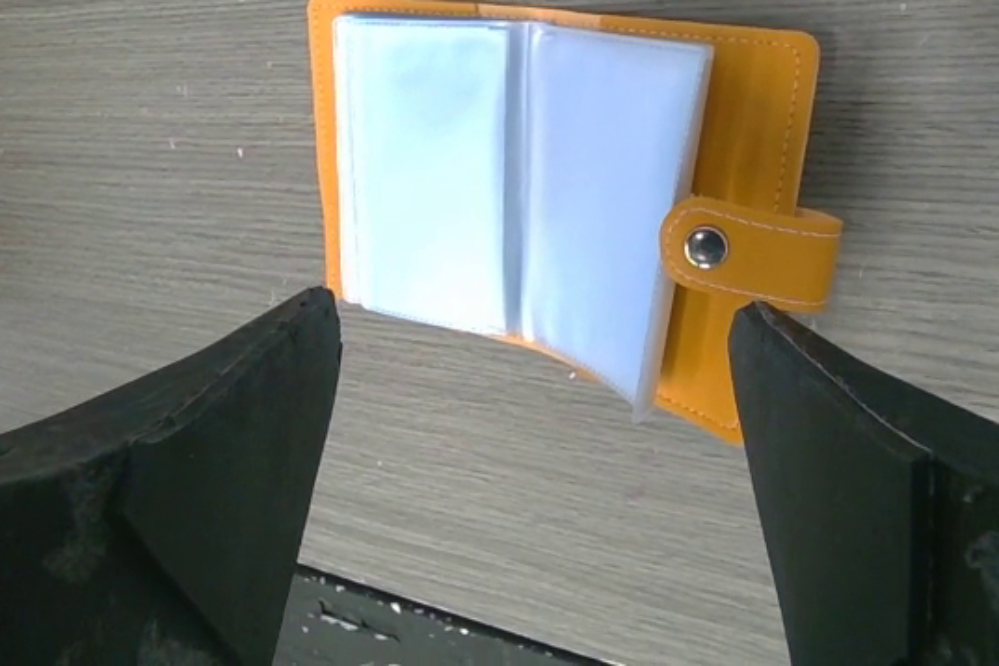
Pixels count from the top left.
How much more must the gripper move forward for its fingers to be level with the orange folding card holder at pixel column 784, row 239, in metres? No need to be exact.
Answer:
0.03 m
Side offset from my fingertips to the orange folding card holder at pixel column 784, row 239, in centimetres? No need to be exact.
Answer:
5 cm right
